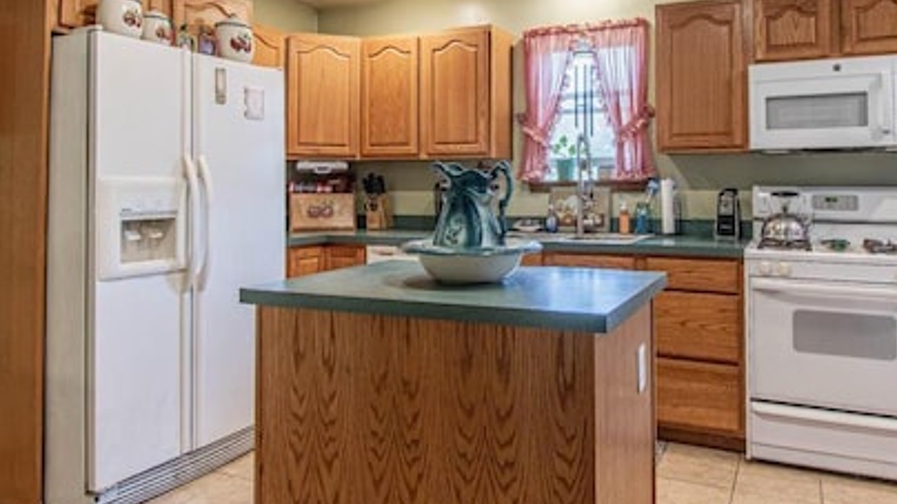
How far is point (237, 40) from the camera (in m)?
2.99
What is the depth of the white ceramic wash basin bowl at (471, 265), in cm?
163.4
